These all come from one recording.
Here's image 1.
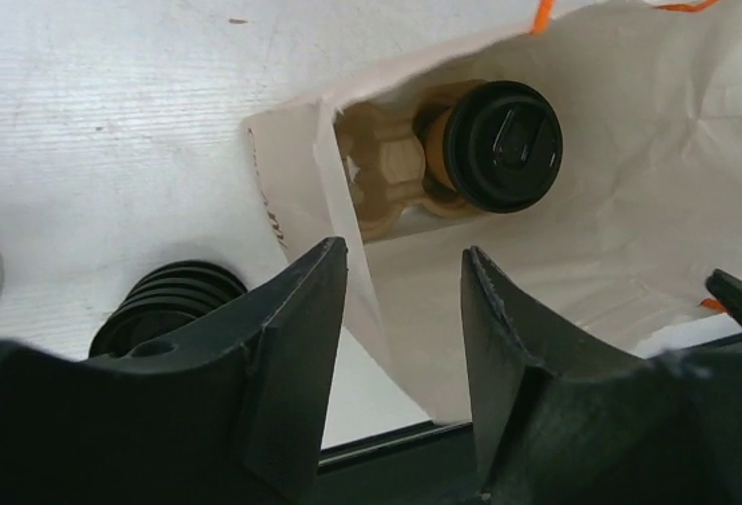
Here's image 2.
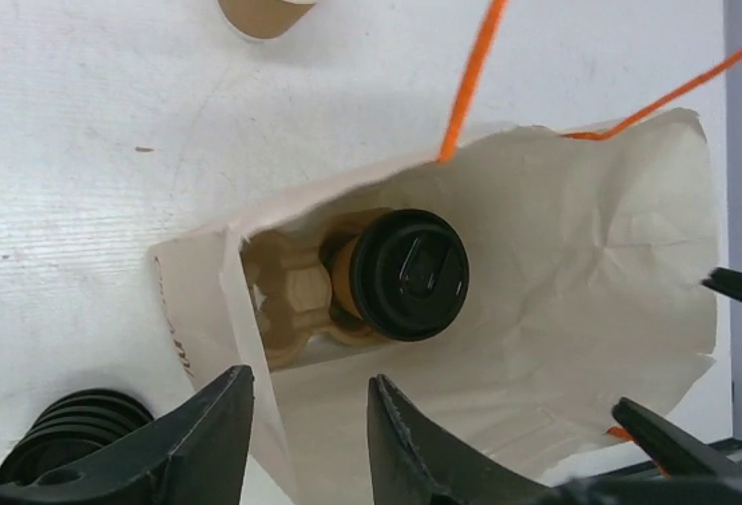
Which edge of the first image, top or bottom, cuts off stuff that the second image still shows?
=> Top.
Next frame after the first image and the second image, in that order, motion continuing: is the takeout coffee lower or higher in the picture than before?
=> Lower.
